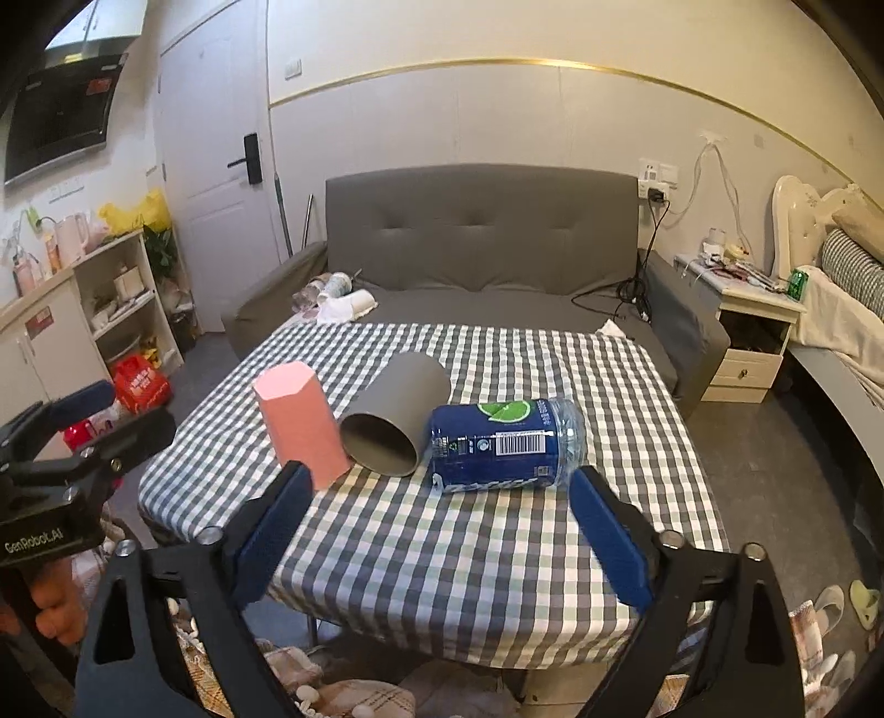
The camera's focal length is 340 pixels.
A speaker who always confuses left and right asks for 'the right one' of the blue bottle at [501, 444] and the pink cup in this picture. Which do they actually want, the blue bottle at [501, 444] or the pink cup?
A: the pink cup
B: the blue bottle
Answer: A
From the camera's view, which side of the blue bottle at [501, 444] should you push, left or right, to slide it toward the pink cup?
A: right
B: left
Answer: A
